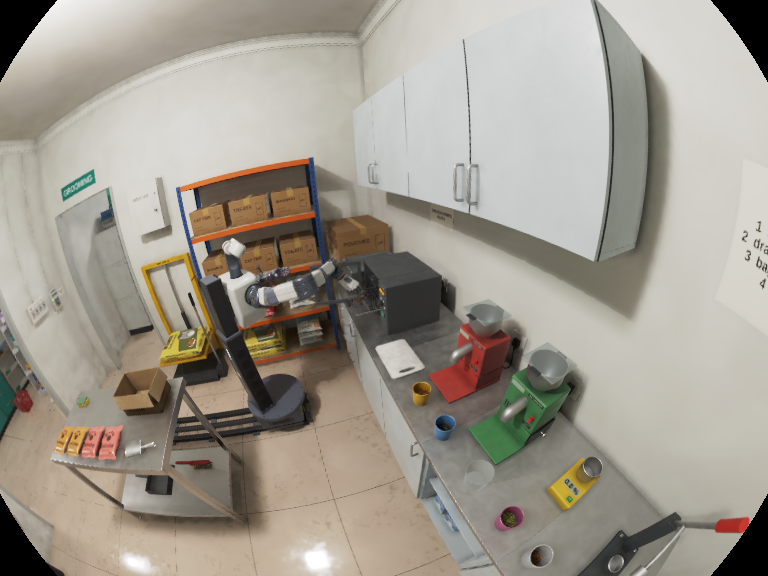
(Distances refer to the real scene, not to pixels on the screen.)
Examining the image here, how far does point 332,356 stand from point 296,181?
1696 mm

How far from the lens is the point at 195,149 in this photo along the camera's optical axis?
5.491 ft

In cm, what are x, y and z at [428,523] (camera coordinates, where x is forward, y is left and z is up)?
(106.8, -25.7, -135.8)

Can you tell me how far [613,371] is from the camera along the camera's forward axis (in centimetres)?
58.3

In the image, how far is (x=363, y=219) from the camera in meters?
2.323

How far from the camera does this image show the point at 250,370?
142.6 cm

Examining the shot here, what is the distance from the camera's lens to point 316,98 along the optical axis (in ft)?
6.181

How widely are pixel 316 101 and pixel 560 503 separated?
2974 mm

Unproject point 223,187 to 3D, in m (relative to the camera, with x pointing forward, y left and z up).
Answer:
(1.931, 1.439, 0.901)

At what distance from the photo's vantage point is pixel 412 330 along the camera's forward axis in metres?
1.405

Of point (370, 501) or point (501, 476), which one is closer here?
point (501, 476)

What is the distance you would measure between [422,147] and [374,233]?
1236 millimetres

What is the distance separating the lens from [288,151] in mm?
2022

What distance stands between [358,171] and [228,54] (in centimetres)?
176.4

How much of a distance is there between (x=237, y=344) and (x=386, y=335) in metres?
0.860

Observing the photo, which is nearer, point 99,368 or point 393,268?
point 393,268

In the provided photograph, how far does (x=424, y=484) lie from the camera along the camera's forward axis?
40.01 inches

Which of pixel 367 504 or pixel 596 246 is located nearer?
pixel 596 246

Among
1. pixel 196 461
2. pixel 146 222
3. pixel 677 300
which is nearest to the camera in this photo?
pixel 677 300

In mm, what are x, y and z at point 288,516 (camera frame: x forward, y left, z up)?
(1096, 583, -1394)

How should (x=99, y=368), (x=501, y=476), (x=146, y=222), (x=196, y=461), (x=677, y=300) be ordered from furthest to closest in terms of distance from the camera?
(x=99, y=368)
(x=146, y=222)
(x=196, y=461)
(x=501, y=476)
(x=677, y=300)

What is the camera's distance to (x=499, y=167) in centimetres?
57.1

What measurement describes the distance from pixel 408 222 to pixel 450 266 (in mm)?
562
